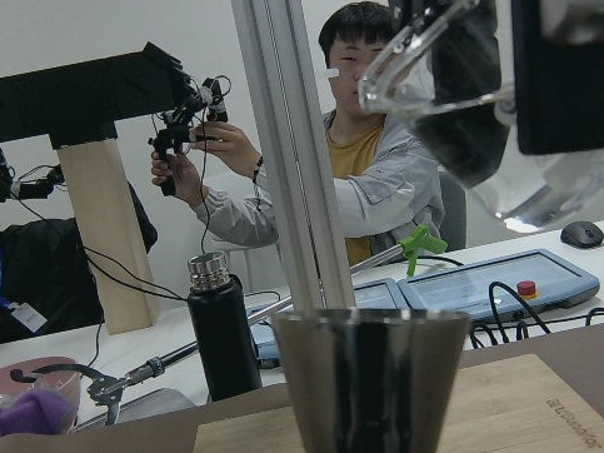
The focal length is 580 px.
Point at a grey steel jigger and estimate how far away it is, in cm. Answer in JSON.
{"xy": [369, 373], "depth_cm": 11.4}
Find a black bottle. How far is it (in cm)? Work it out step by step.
Location: (216, 304)
Endpoints: (195, 330), (245, 319)
Apparent size = sqrt((245 - 195)^2 + (330 - 319)^2) = 51 px
Actual size: about 6.4 cm
Distance from the camera = focal length * actual size / apparent size = 580 * 6.4 / 51 = 72.8 cm
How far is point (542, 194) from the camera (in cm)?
18.5
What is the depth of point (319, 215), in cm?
56.0
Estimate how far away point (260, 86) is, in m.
0.537
